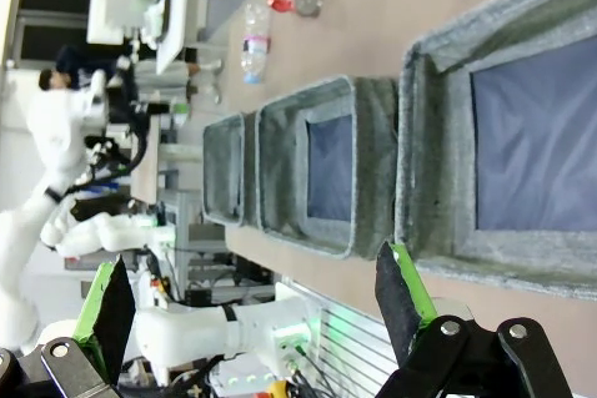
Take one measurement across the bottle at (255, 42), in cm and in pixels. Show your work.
Real size ≈ 16.9 cm
Opposite edges: (253, 83), (258, 5)
Size in pixels = √((258 − 253)² + (83 − 5)²) = 78 px
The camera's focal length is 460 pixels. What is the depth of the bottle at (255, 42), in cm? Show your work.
Distance from the camera = focal length × real size ÷ size in pixels = 460 × 16.9 ÷ 78 = 99.7 cm
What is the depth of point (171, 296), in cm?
241.1
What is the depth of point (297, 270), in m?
0.784
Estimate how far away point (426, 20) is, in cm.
49.6
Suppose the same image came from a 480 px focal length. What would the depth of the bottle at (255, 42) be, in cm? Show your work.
Distance from the camera = focal length × real size ÷ size in pixels = 480 × 16.9 ÷ 78 = 104.0 cm
